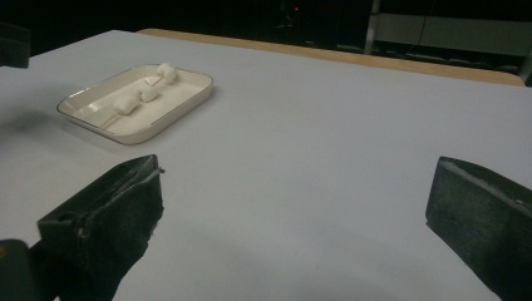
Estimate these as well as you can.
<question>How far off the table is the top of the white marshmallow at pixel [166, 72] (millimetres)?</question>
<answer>18 mm</answer>
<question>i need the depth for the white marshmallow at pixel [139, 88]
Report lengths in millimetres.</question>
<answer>377 mm</answer>
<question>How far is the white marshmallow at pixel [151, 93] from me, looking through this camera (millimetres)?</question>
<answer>357 mm</answer>
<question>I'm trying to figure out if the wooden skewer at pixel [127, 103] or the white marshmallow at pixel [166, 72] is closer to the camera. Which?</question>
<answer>The wooden skewer</answer>
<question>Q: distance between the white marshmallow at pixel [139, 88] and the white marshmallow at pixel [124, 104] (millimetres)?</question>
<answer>55 mm</answer>
